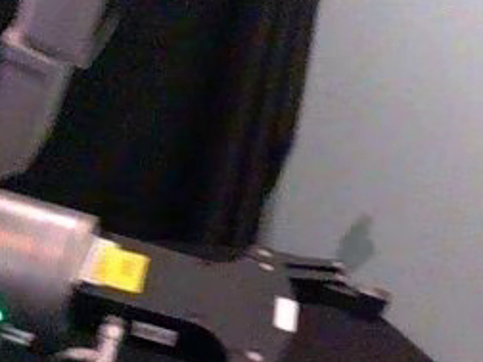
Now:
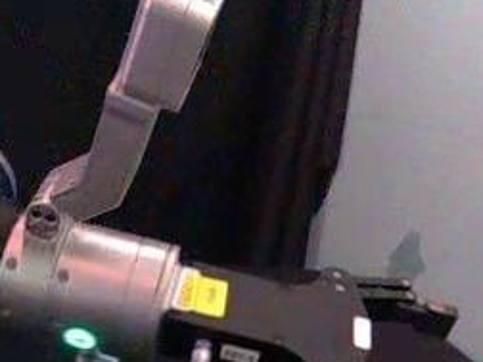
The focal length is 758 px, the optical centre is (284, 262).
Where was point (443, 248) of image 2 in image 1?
[393, 232]
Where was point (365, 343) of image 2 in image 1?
[287, 325]
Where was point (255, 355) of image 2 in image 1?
[172, 334]
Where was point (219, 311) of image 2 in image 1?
[135, 286]
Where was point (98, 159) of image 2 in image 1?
[3, 118]
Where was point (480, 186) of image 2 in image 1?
[431, 171]
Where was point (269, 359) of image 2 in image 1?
[186, 338]
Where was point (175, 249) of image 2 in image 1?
[88, 219]
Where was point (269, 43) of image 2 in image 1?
[226, 16]
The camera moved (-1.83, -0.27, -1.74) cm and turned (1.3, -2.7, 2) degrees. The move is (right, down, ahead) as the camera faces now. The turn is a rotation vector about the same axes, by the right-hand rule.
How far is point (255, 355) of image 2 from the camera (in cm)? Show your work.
In image 1: (172, 334)
Lens distortion: small
Without the rotation = (172, 334) rotated by (-1.3, 2.7, -2) degrees = (211, 354)
Parallax in x = 211 - 255 = -44 px
Pixels from centre = 211 - 284 = -73 px
Depth = (focal length · move right - pixels from centre · move ahead) / parallax = (758 · (-1.83) - (-73) · (-1.74)) / (-44) = (-1387.14 - 127.02) / (-44) = -1514.16 / (-44) = 34.4 cm
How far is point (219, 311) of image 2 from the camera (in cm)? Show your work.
In image 1: (135, 286)
Lens distortion: small
Without the rotation = (135, 286) rotated by (-1.3, 2.7, -2) degrees = (173, 307)
Parallax in x = 173 - 219 = -46 px
Pixels from centre = 173 - 284 = -111 px
Depth = (focal length · move right - pixels from centre · move ahead) / parallax = (758 · (-1.83) - (-111) · (-1.74)) / (-46) = (-1387.14 - 193.14) / (-46) = -1580.28 / (-46) = 34.4 cm
